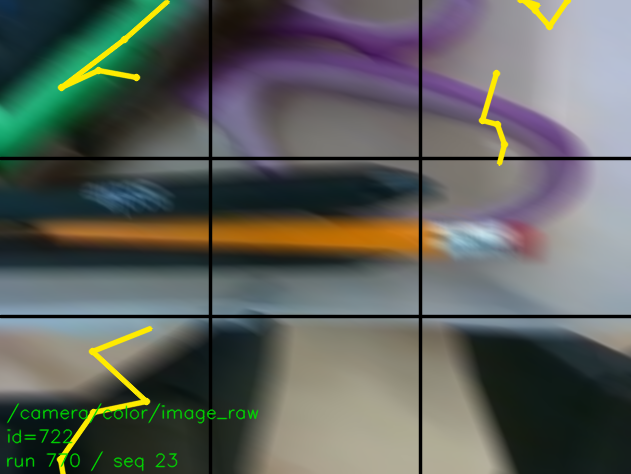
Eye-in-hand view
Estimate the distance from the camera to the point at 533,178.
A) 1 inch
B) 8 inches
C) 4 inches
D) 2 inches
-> C) 4 inches
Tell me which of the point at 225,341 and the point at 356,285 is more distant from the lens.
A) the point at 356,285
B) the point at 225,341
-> A) the point at 356,285
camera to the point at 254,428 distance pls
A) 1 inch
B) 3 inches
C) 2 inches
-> B) 3 inches
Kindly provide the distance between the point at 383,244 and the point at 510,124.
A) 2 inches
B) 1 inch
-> A) 2 inches
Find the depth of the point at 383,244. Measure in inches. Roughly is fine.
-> 4 inches
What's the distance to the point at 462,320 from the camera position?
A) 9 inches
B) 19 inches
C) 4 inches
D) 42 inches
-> C) 4 inches
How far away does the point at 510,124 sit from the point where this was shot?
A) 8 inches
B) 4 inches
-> B) 4 inches
